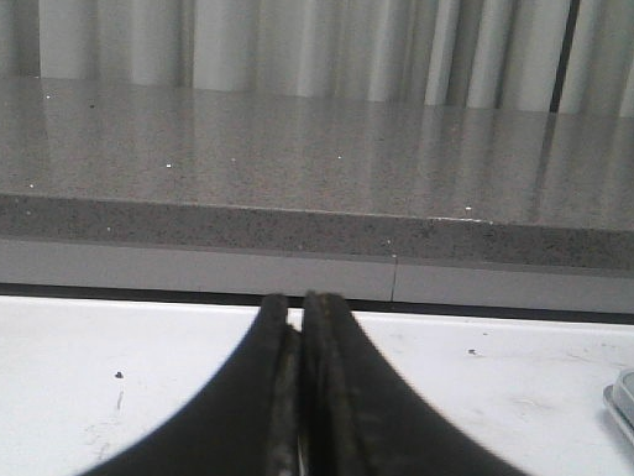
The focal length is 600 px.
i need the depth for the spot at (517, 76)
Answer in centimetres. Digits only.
114
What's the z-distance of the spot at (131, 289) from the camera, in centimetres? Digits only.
56
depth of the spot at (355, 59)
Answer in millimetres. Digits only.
1111
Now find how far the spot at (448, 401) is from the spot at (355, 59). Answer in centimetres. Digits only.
80
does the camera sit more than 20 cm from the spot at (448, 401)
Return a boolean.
True
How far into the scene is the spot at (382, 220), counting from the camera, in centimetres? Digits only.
53
